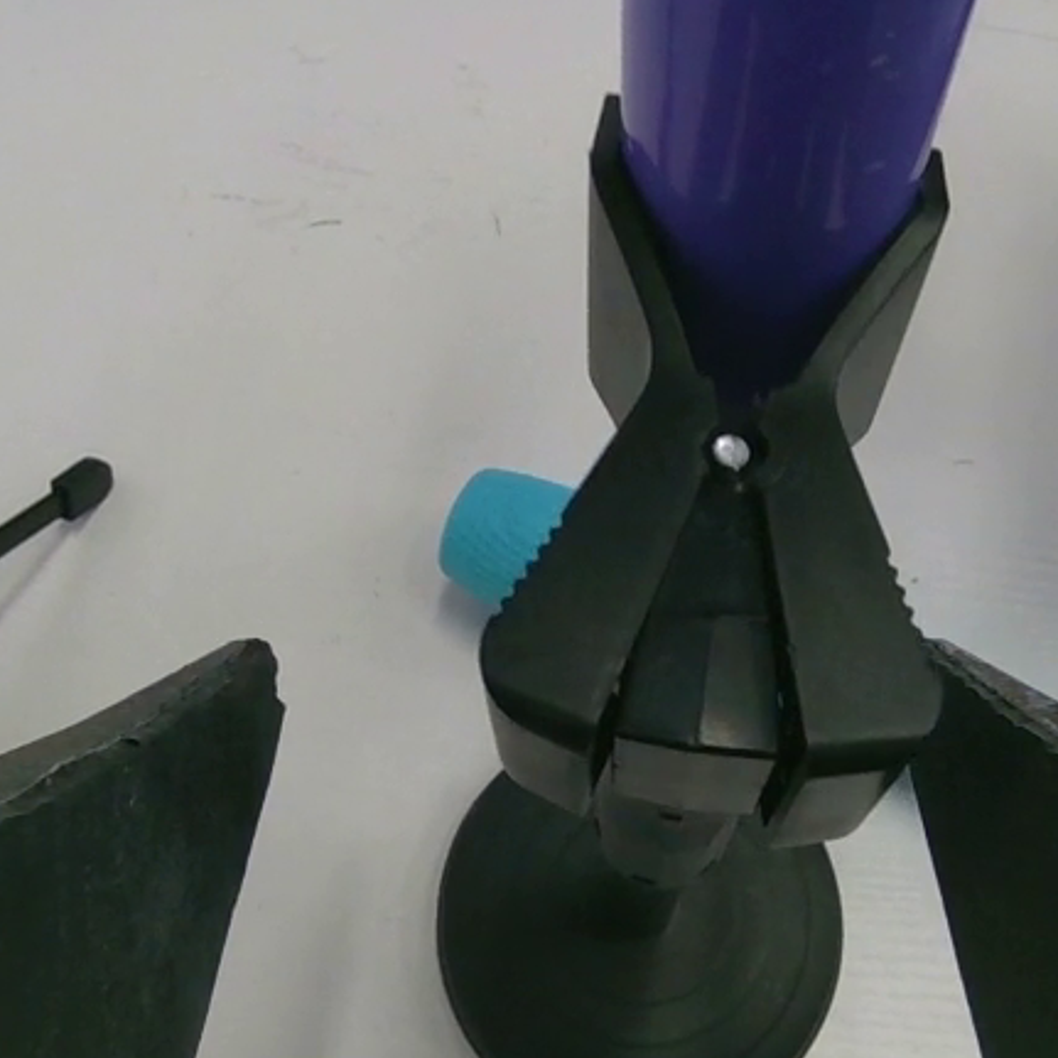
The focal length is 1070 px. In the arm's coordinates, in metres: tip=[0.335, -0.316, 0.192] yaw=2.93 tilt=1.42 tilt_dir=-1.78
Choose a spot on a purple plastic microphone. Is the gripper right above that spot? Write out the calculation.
Purple plastic microphone: pixel (789, 33)
Spot straight below the gripper: (594, 668)
Offset right in the picture: about 0.017 m
Offset up in the picture: about 0.023 m
Picture right, in the arm's axes = (cos(yaw), sin(yaw)) = (cos(2.93), sin(2.93)) = (-0.978, 0.210)
Picture up, in the arm's axes = (-sin(yaw), cos(yaw)) = (-0.210, -0.978)
Move = offset right * picture right + offset up * picture up = 0.017 * (-0.978, 0.210) + 0.023 * (-0.210, -0.978) = (-0.021, -0.019) m
New position = tip + move = (0.335, -0.316) + (-0.021, -0.019) = (0.314, -0.335) m
Distance to move = sqrt((-0.021)^2 + (-0.019)^2) = 0.028 m
Lined up (within 0.02 m)? 0.028 >= 0.02, so no
